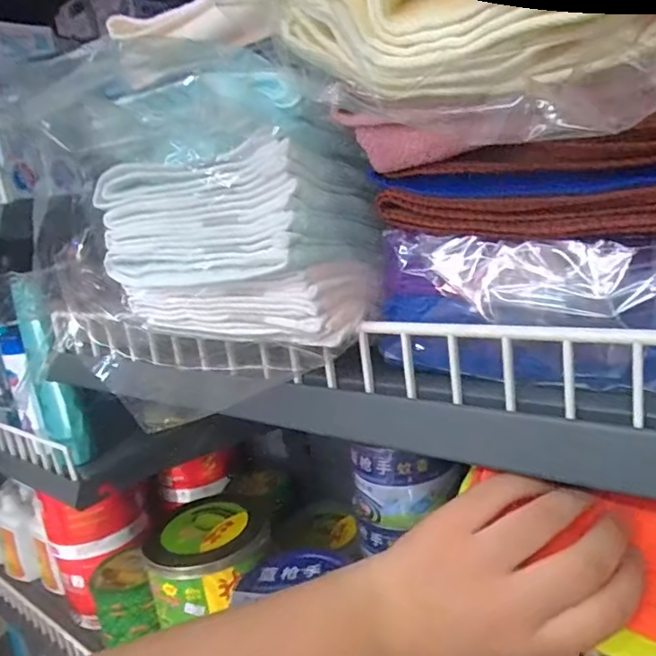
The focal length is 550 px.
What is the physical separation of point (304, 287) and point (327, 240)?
29 mm

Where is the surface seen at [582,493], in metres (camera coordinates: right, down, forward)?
(0.126, 0.082, 0.274)

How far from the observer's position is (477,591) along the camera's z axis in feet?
0.831

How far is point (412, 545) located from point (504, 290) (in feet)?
0.449

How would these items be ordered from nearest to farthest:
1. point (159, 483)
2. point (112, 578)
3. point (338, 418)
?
point (338, 418), point (112, 578), point (159, 483)

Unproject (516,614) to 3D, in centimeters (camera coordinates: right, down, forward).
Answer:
(8.3, 12.6, 24.4)

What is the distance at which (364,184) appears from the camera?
12.89 inches

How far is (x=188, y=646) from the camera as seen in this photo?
10.85 inches

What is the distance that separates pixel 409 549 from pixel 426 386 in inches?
3.43

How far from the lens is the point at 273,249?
0.297 m

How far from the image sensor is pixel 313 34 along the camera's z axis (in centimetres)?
26.3

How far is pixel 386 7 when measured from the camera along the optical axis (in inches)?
9.51

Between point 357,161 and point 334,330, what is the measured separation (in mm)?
101

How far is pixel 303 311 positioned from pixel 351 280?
3.4cm

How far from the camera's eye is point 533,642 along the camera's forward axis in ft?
0.788

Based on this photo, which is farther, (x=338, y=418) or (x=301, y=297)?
(x=338, y=418)

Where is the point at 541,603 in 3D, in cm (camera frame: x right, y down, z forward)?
(9.4, 12.1, 24.3)

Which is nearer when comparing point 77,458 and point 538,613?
point 538,613

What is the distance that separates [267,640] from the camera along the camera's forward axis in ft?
0.934

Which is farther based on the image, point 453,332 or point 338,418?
point 338,418

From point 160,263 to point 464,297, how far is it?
0.635 ft

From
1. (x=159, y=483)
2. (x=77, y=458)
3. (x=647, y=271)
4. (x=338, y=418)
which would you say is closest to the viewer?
(x=647, y=271)

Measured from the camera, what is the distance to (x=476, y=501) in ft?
0.896
